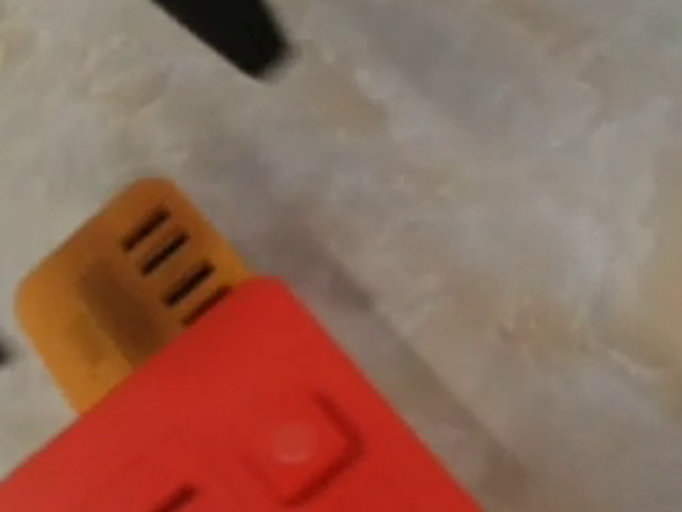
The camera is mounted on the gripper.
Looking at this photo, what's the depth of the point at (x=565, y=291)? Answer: Somewhere near 27cm.
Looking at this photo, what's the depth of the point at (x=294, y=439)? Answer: Somewhere near 17cm.
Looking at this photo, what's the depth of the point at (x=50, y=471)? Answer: Somewhere near 18cm.
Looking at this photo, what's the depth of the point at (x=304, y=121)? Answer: Somewhere near 33cm.
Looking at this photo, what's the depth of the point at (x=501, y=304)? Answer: Somewhere near 28cm.
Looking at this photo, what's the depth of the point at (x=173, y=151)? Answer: Somewhere near 34cm.
